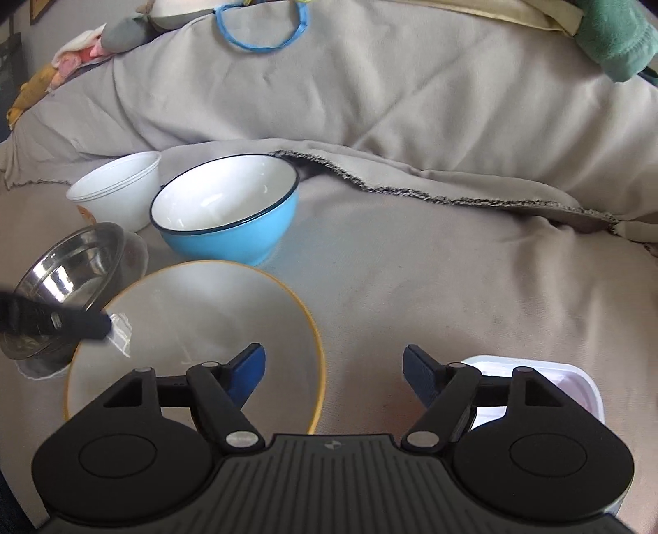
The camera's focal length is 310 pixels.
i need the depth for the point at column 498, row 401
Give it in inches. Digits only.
3.0
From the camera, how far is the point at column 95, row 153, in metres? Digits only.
0.579
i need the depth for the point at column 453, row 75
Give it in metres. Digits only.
0.319
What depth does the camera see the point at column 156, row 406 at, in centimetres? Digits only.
6.4
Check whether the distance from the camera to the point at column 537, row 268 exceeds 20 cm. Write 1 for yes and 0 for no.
1
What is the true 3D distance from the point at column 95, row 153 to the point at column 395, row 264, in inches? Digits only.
32.2
